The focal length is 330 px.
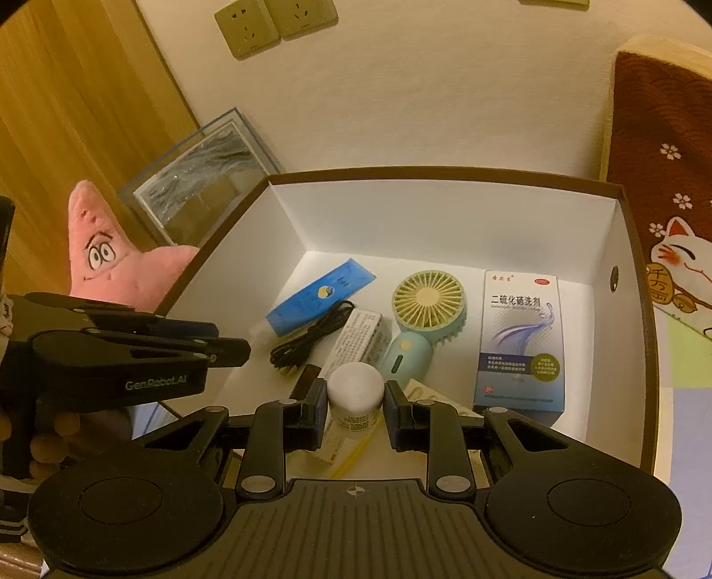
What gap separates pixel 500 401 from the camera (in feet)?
0.645

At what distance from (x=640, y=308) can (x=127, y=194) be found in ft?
1.825

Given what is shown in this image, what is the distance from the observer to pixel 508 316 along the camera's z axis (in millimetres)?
230

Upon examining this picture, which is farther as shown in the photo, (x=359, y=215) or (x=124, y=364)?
(x=359, y=215)

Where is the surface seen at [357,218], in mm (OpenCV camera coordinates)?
(3, -90, 328)

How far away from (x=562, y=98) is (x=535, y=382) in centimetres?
32.9

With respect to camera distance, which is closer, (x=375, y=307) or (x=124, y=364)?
(x=124, y=364)

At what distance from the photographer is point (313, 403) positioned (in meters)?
0.108

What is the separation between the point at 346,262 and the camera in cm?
37.3

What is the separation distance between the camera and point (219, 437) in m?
0.077

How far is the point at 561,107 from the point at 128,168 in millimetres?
583

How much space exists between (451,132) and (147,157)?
1.453ft

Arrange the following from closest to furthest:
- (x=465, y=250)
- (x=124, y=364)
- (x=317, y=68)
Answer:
1. (x=124, y=364)
2. (x=465, y=250)
3. (x=317, y=68)

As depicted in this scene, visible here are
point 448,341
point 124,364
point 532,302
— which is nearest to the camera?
point 124,364

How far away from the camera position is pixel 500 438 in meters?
0.072

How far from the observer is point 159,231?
409 mm

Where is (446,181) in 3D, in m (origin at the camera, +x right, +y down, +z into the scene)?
(0.074, -0.102, 0.248)

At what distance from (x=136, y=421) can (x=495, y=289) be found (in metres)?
0.419

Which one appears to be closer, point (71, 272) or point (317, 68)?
point (71, 272)

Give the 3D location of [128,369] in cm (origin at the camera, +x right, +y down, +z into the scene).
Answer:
(-8.8, 2.4, 10.6)

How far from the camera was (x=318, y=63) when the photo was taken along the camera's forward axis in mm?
346

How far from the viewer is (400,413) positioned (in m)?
0.104

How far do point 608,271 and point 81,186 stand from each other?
1.778 feet
